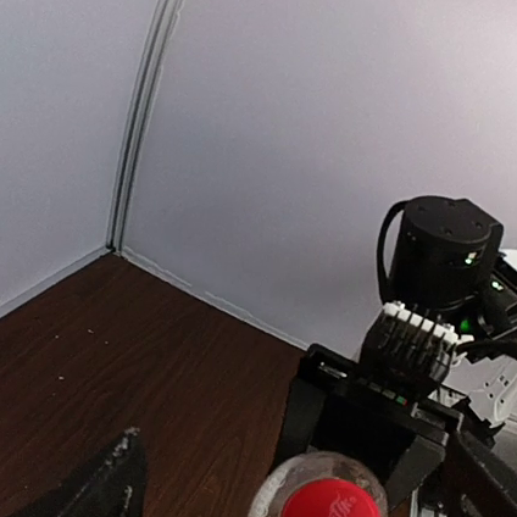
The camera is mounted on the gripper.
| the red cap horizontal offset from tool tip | 0.010 m to the right. |
